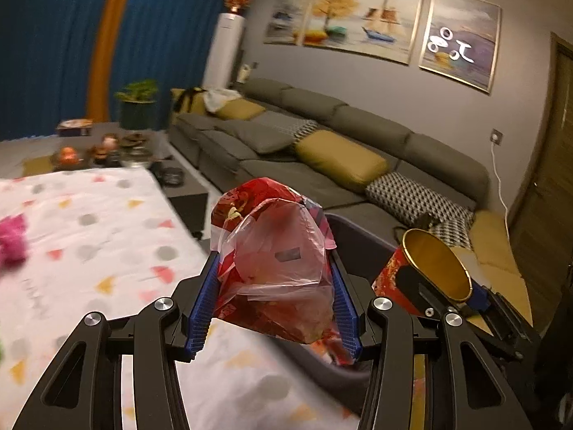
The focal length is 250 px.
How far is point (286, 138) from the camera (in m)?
1.84
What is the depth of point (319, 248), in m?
0.11
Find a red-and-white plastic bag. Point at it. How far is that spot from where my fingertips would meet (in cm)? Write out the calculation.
Where the fingertips would meet: at (273, 260), depth ≈ 13.1 cm
Red-and-white plastic bag: at (271, 236), depth ≈ 11.3 cm
Forward = object depth - fingertip depth = 11.3 - 13.1 = -1.8 cm
Right of the fingertips ≈ -0.1 cm
Down from the fingertips ≈ -1.6 cm
Straight-line distance = sqrt(forward^2 + right^2 + down^2) = sqrt((-1.8)^2 + (-0.1)^2 + (-1.6)^2) = 2.4 cm
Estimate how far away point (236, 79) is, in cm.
311.4
